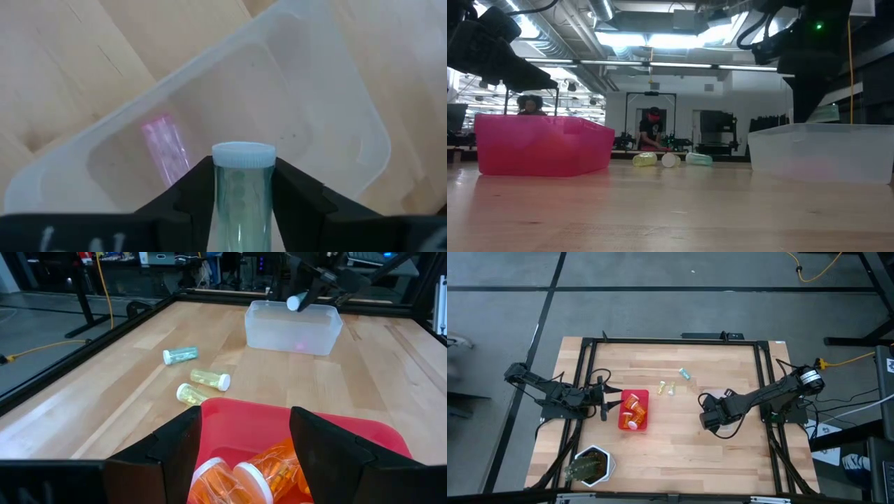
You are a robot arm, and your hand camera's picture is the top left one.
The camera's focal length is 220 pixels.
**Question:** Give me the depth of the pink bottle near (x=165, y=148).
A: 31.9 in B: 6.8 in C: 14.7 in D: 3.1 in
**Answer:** B

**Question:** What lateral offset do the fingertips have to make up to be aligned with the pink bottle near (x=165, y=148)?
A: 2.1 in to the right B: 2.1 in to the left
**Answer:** B

